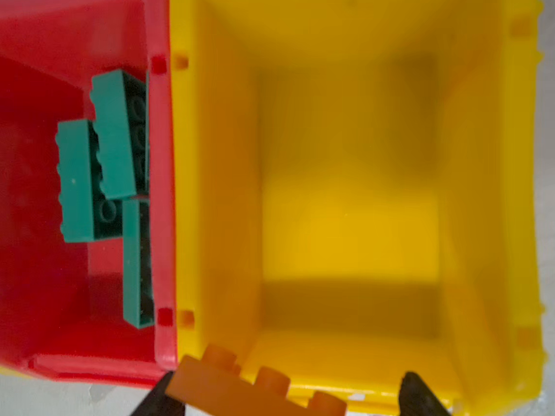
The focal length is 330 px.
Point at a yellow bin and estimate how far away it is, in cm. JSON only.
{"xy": [355, 55], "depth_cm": 17.1}
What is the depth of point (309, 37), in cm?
15.2
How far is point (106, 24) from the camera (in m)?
0.142
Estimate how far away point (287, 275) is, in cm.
19.1
